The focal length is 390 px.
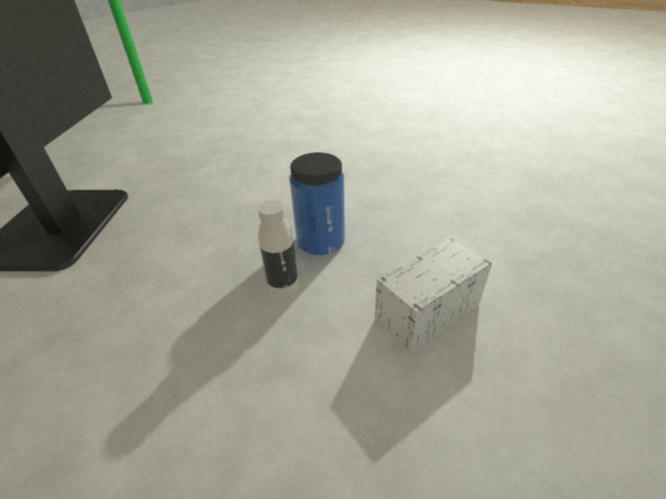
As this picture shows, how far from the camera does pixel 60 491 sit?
13.43 inches

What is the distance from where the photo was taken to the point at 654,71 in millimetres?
1215

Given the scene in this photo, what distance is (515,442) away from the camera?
1.189ft

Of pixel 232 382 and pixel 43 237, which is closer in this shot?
pixel 232 382

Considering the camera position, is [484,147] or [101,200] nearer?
[101,200]

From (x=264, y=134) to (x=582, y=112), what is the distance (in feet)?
2.617

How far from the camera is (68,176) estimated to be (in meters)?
0.792

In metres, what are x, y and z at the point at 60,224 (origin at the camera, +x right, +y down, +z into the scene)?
(-0.439, -0.041, 0.620)

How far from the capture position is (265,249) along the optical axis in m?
0.466

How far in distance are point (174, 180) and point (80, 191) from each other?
0.549 ft

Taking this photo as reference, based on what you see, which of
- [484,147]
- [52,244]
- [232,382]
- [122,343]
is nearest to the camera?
[232,382]

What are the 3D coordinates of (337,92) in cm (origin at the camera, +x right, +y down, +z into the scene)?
(1.4, -46.6, 114.6)

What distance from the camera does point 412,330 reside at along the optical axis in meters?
0.415

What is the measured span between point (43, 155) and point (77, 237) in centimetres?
13.0

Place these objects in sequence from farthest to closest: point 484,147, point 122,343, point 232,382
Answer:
point 484,147
point 122,343
point 232,382

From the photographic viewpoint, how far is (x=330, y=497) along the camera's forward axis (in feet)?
1.087

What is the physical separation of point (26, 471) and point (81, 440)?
4.6 cm

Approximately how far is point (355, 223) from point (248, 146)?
1.252 ft

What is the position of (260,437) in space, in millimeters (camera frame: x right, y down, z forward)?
(-70, 182, 373)

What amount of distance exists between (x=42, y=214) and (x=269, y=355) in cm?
44.7

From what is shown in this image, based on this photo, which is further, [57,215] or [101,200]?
[101,200]

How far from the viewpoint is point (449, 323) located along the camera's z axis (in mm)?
466

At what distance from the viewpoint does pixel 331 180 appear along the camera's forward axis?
0.501 meters
